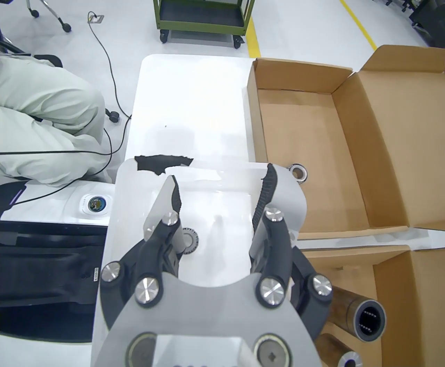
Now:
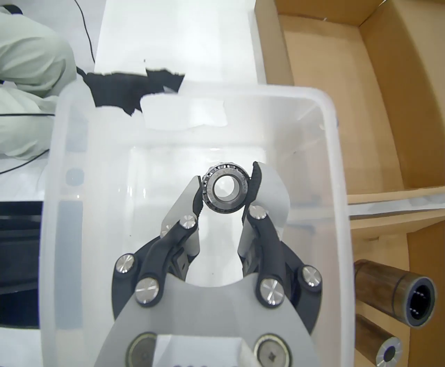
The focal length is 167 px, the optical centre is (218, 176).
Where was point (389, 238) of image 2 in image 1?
[355, 269]
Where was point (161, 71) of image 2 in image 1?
[180, 156]
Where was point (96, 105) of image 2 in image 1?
[138, 169]
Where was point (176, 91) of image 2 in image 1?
[187, 165]
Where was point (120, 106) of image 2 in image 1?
[152, 170]
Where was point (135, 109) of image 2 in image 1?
[162, 173]
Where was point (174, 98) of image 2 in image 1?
[186, 168]
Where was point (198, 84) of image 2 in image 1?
[202, 162]
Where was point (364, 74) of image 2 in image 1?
[333, 133]
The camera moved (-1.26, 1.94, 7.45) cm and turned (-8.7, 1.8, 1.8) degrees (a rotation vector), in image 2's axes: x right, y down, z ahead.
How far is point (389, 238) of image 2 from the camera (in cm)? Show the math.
Same point in image 1: (355, 269)
Lens distortion: too large to triangulate
Depth ≈ 20.6 cm
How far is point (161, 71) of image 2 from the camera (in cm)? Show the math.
Same point in image 1: (180, 156)
Lens distortion: small
With the camera's turn undone = (180, 156) rotated by (8.7, -1.8, -1.8) degrees = (172, 131)
Disparity in y = 131 − 71 = 60 px
Pixels from centre = 131 − 176 = -45 px
Depth = (focal length × move down − pixels from centre × move ahead) ÷ disparity = (167 × 1.94 − (-45) × 7.45) ÷ 60 = (323.98 − (-335.25)) ÷ 60 = 659.23 ÷ 60 = 11.0 cm
